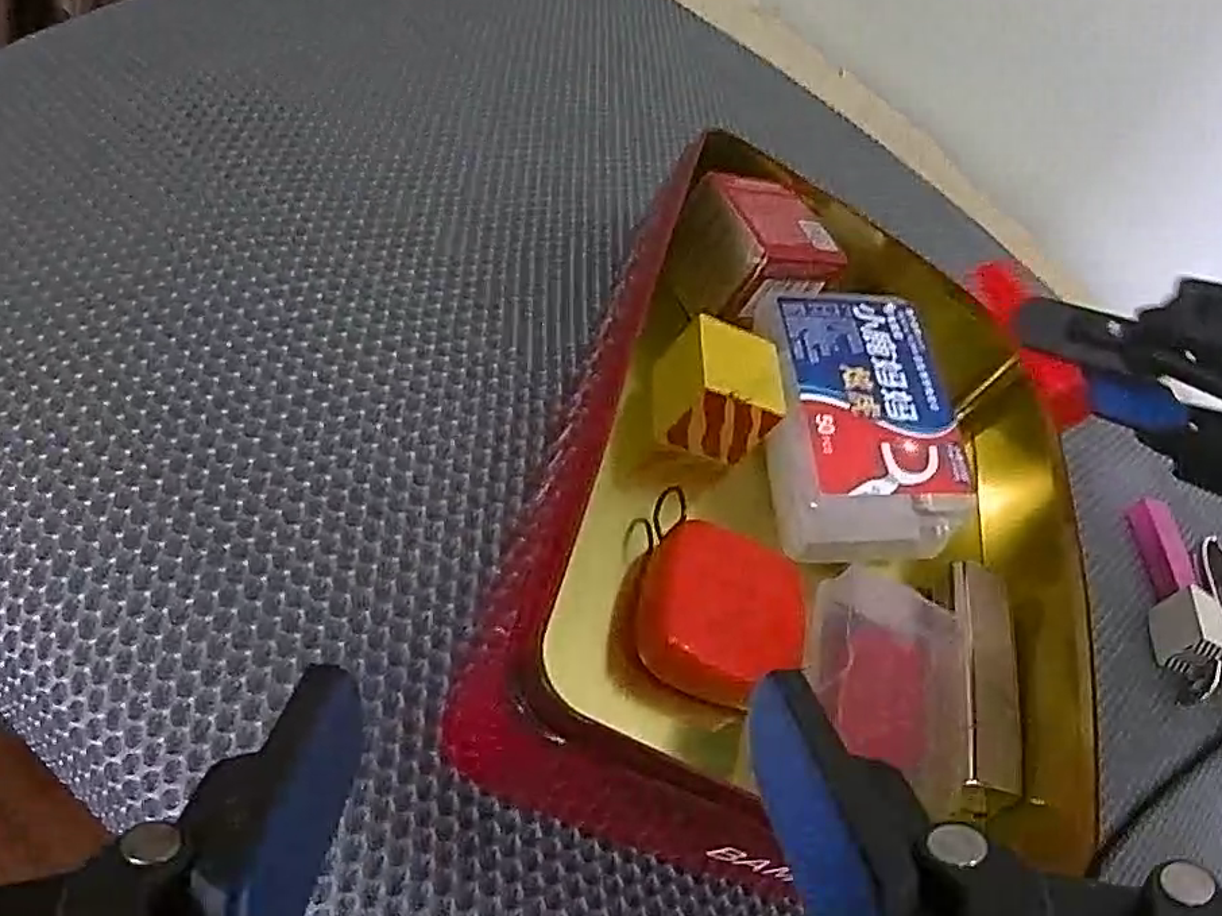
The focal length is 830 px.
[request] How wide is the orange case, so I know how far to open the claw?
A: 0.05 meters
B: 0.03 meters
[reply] A
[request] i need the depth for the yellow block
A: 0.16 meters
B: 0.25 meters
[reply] B
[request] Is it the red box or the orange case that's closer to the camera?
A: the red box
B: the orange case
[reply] B
